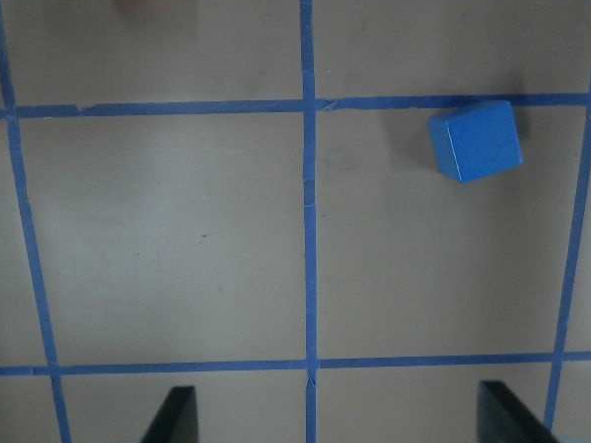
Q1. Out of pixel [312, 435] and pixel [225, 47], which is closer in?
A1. pixel [225, 47]

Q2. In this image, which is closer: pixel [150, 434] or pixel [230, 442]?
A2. pixel [150, 434]

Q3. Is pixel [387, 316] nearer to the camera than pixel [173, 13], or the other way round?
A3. pixel [173, 13]

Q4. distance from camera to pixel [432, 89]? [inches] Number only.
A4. 14.9

